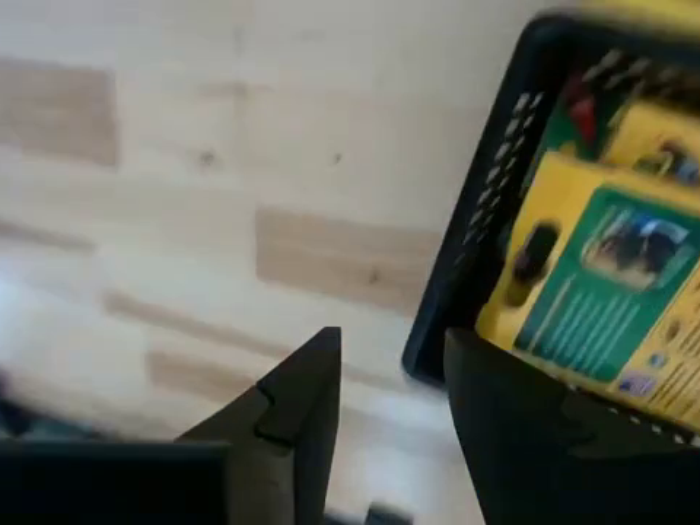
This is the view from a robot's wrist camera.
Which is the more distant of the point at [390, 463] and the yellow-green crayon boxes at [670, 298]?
Probably the point at [390, 463].
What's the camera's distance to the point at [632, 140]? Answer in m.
I'd say 0.131 meters.
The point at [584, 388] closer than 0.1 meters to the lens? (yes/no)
No.
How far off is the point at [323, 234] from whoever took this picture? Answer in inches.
It's 8.3 inches away.
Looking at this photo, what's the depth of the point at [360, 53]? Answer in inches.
6.9 inches, roughly.
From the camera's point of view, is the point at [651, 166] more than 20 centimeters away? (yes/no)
No.
